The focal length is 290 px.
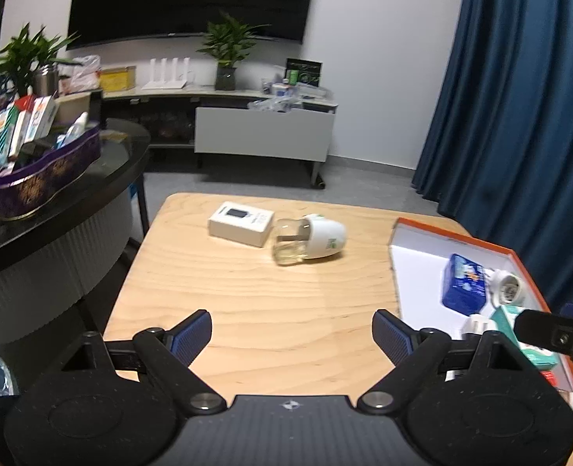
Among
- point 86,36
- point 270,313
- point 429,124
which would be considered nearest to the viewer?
point 270,313

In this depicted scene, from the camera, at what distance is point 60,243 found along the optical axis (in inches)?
13.86

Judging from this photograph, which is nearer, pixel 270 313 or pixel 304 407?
pixel 304 407

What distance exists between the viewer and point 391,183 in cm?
175.9

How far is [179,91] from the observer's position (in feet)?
3.905

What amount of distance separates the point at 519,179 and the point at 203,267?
1360mm

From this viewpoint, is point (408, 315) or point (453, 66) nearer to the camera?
point (408, 315)

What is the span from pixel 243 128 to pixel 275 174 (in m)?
0.409

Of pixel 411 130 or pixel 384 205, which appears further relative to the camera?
pixel 411 130

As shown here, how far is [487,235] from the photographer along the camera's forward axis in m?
1.229

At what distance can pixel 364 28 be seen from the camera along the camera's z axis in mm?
1308

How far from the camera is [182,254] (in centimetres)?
34.7

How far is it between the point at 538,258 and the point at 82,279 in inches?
56.61

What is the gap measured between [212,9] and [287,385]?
164.0 cm

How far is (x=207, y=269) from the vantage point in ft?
1.084

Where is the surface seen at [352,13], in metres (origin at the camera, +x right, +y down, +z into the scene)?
(0.354, -1.225, 1.258)

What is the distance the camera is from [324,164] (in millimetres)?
1800

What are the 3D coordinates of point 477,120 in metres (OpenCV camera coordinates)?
(0.984, -0.601, 1.203)

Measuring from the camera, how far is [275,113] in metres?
1.164

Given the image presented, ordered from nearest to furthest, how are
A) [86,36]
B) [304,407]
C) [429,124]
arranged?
[304,407] → [86,36] → [429,124]

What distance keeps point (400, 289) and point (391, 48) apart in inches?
63.14

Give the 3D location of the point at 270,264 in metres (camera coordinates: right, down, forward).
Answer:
(-0.020, 0.038, 0.355)

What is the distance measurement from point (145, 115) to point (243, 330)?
131.9cm
